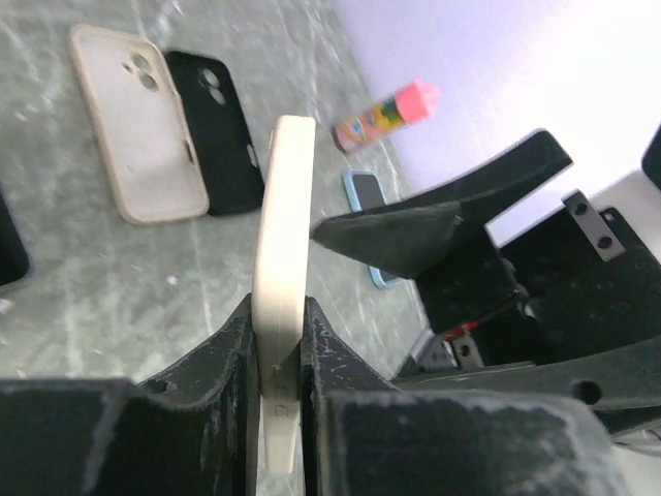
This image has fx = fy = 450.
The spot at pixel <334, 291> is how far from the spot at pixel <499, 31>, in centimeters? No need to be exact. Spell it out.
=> Forty-five centimetres.
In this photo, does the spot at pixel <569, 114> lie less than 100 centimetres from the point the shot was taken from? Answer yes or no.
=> Yes.
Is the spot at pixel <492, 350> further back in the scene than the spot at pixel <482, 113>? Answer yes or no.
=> No.
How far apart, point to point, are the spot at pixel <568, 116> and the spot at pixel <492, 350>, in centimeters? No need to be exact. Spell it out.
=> Fifty-four centimetres.
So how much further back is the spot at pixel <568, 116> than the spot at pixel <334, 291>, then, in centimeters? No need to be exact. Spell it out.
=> Fifteen centimetres.
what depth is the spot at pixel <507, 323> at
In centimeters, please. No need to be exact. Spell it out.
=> Twenty-two centimetres.
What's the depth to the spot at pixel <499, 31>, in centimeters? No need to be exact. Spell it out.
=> Sixty-four centimetres.
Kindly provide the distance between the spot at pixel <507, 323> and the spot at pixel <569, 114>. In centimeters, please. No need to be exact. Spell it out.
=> Fifty-three centimetres.
